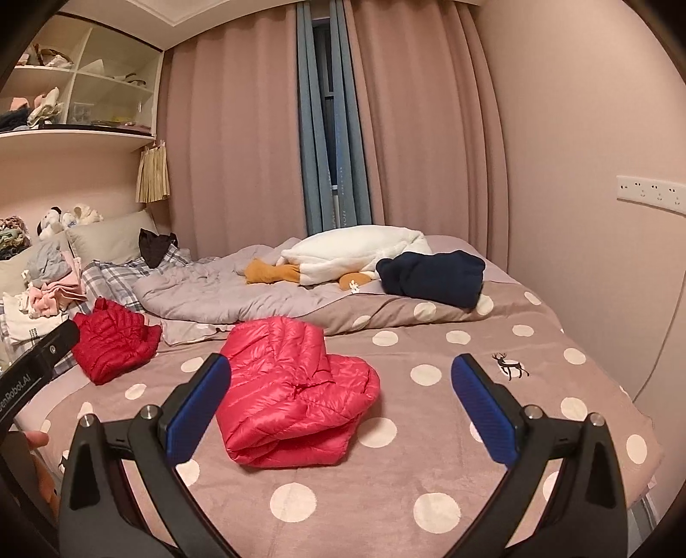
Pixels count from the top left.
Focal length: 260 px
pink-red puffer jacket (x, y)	x=292, y=395
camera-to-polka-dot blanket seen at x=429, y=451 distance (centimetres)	32.7
